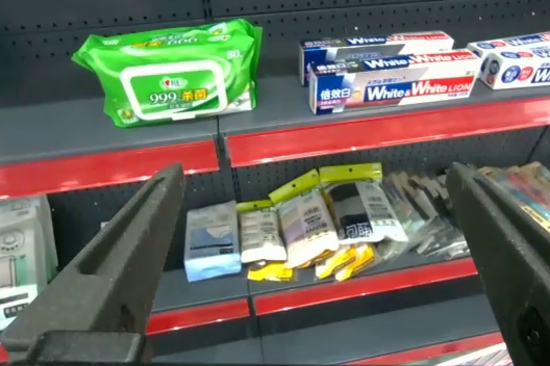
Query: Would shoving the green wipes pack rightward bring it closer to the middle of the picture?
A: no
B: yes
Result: B: yes
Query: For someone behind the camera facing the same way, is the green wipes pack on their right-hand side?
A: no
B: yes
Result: A: no
